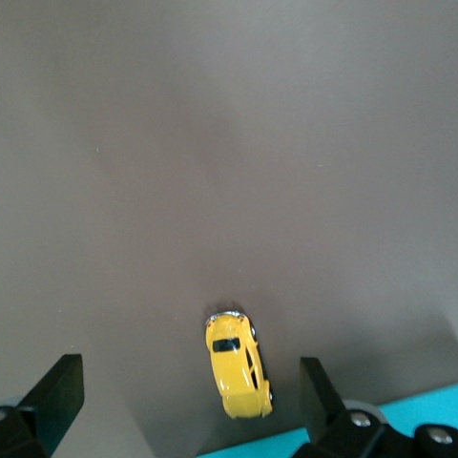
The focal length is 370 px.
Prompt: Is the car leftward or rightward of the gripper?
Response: right

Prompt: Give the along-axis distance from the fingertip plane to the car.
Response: 0.157 metres

